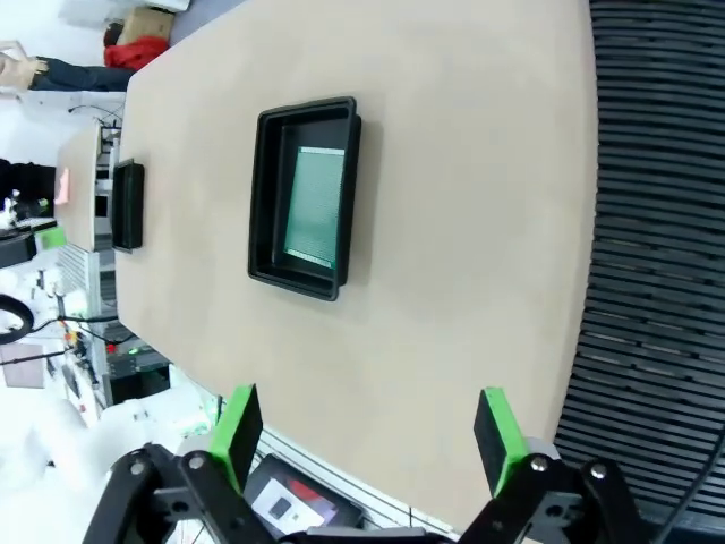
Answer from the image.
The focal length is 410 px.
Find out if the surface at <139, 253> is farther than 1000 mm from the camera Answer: no
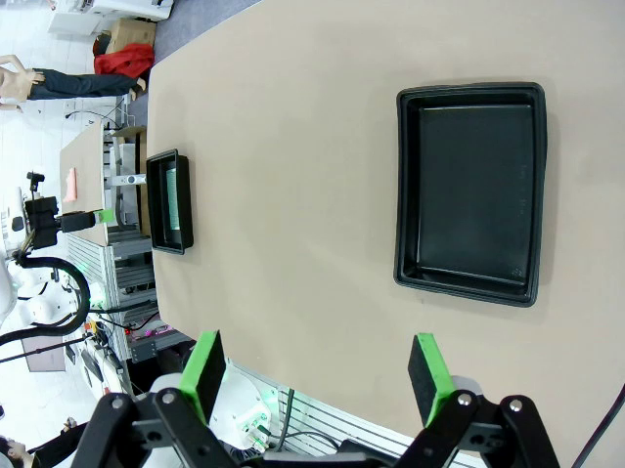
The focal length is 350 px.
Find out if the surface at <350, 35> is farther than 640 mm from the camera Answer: no
